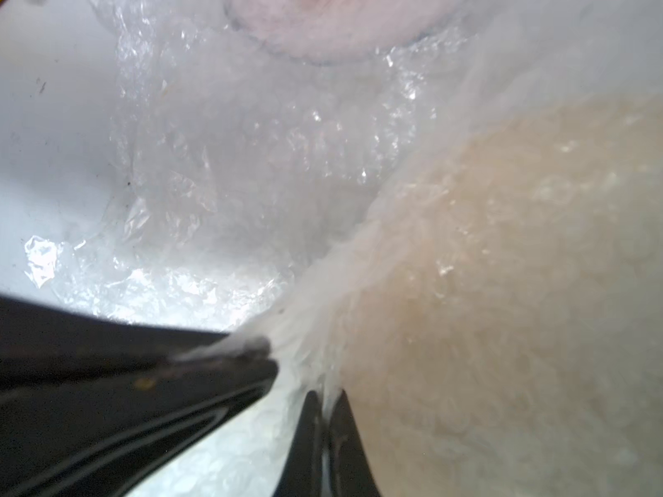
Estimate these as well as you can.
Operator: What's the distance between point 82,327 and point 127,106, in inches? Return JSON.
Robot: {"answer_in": 8.2}
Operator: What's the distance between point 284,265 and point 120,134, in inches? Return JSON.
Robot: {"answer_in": 6.1}
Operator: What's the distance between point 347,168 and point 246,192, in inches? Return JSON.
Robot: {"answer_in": 2.4}
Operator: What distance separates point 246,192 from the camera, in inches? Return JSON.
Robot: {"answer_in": 6.4}
